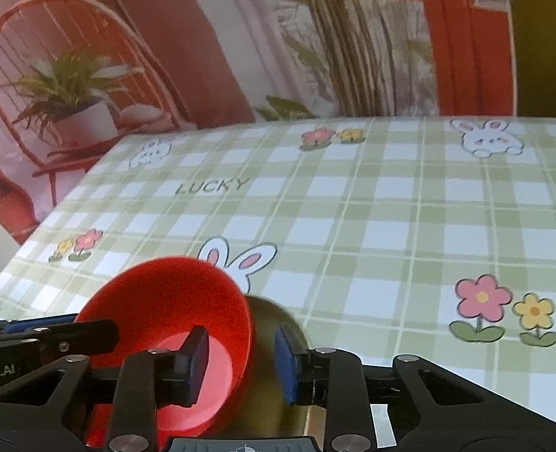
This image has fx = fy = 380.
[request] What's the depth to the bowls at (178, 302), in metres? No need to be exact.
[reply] Estimated at 0.21 metres.
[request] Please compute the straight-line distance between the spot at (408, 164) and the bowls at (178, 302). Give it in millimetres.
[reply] ~265 millimetres
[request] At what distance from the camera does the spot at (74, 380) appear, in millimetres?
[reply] That's 70 millimetres.
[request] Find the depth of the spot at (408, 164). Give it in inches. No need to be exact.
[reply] About 14 inches.
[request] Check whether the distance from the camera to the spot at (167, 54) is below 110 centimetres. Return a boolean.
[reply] true
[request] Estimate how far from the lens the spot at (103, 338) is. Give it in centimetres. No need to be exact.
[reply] 18 centimetres or so.
